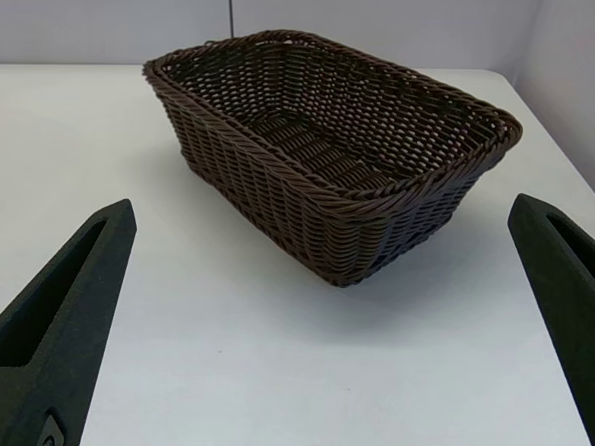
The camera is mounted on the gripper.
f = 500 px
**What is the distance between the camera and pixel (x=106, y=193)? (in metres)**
Pixel (x=106, y=193) sits about 0.499 metres away.

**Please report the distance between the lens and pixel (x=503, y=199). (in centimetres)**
Close to 57.5 centimetres.

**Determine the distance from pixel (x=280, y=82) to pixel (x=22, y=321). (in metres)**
Looks like 0.601 metres.

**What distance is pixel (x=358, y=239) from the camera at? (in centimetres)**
It's 37.4 centimetres away.

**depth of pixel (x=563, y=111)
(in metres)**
It's about 0.720 metres away.

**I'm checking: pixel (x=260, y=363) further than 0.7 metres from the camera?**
No.

